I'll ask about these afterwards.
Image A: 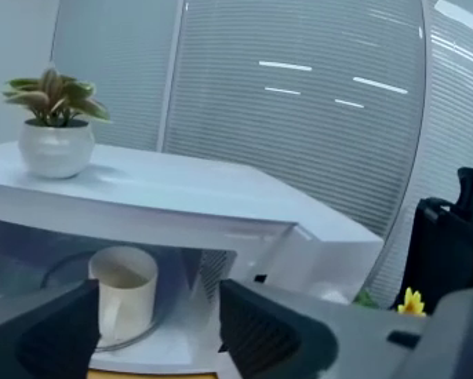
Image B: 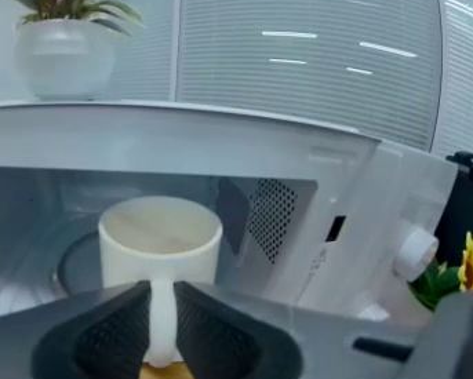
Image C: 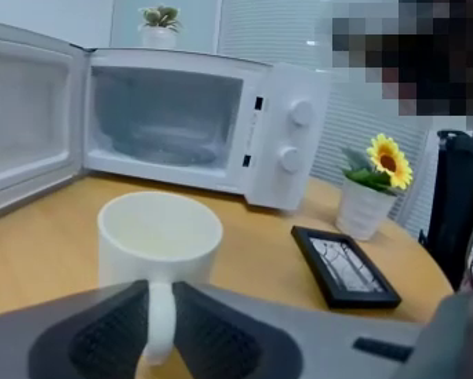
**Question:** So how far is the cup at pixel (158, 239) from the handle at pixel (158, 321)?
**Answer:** 57 mm

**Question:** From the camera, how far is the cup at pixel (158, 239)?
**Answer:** 139 mm

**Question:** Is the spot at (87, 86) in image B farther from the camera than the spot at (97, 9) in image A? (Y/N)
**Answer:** N

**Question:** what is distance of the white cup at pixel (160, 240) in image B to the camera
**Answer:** 141 mm

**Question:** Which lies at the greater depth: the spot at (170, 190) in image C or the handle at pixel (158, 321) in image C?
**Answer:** The spot at (170, 190) in image C

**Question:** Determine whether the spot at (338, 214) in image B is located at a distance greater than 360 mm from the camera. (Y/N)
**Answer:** N

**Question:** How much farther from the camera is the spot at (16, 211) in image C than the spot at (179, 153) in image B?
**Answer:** 87 mm

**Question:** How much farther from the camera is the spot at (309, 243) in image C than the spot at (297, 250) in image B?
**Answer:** 159 mm

